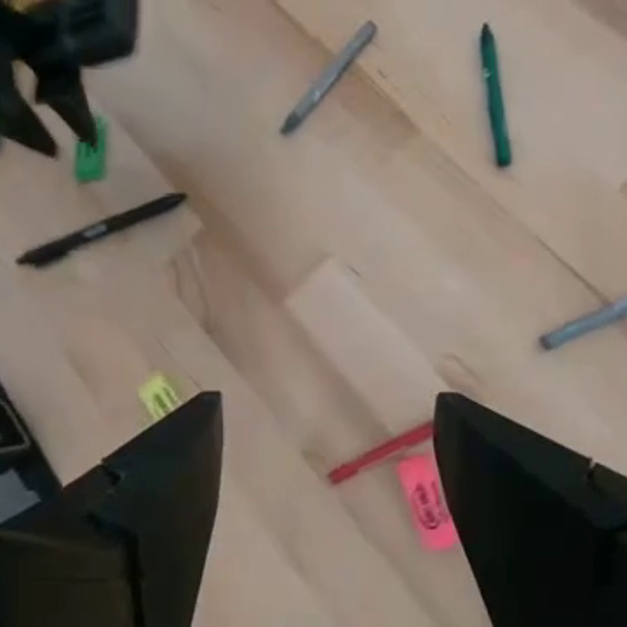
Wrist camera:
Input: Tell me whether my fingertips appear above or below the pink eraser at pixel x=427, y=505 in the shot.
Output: Above
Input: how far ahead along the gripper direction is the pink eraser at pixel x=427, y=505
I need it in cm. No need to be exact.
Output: 16
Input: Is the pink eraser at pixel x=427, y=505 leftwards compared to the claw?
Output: No
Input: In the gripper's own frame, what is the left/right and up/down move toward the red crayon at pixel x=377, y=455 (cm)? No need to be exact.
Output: 4 to the right and 13 down
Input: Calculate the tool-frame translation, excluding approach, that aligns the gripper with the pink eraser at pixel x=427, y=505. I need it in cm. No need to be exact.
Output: 7 to the right and 15 down
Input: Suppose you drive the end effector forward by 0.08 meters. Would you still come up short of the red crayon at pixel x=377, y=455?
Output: Yes
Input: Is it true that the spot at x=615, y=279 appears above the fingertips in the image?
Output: Yes
